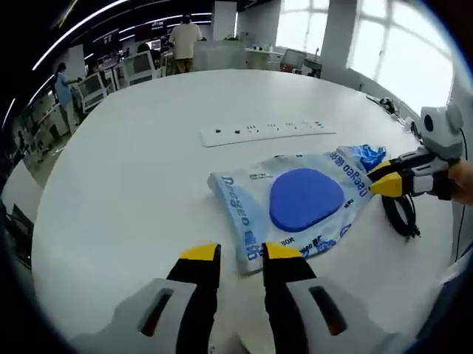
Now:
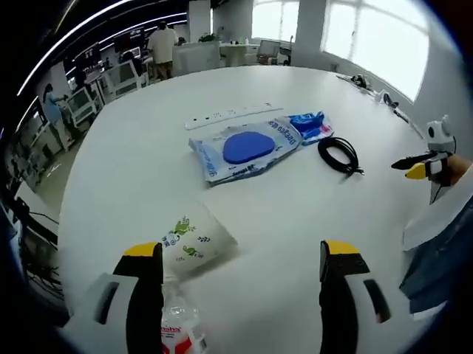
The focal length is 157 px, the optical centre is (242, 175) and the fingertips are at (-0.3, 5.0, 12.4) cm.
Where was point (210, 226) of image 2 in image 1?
out of view
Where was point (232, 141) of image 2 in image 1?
[284, 186]
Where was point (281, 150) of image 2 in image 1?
[353, 206]
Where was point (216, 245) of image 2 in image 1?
out of view
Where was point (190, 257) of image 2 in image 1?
out of view
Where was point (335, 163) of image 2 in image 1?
[400, 224]
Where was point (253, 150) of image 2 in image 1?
[318, 205]
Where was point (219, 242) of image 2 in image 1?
out of view
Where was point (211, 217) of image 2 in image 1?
out of view
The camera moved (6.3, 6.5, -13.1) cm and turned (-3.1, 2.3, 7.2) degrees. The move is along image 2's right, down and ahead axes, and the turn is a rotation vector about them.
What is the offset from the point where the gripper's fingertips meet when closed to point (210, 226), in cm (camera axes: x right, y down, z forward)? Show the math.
In image 1: out of view, so can't triangulate
Estimated depth ≈ 15.5 cm
Right of the camera ≈ -3.3 cm
Down from the camera ≈ 5.3 cm
From the fingertips = (right, down, depth) - fingertips = (-3.3, 5.3, 15.5) - (-0.3, 5.0, 12.4) = (-3.0, 0.3, 3.1) cm
Between the fingers? no
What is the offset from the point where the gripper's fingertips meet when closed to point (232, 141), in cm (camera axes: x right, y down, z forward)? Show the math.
In image 1: (284, 186)
Lens distortion: small
Corrected for the turn = (284, 186) rotated by (3.1, -2.3, -7.2) degrees = (278, 173)
Shift in x = 278 - 232 = 46 px
Pixels from centre = 278 - 242 = 36 px
Depth = (focal length * move right - pixels from centre * move ahead) / shift = (157 * 6.3 - 36 * (-13.1)) / 46 = (989.1 - (-471.6)) / 46 = 1460.7 / 46 = 31.8 cm
Right of the camera = (x - centre x) * depth / focal length = (232 - 242) * 31.8 / 157 = -2.0 cm
Down from the camera = (y - centre y) * depth / focal length = (141 - 175) * 31.8 / 157 = -6.9 cm
From the fingertips = (right, down, depth) - fingertips = (-2.0, -6.9, 31.8) - (-0.3, 5.0, 12.4) = (-1.7, -11.9, 19.4) cm
Between the fingers? no
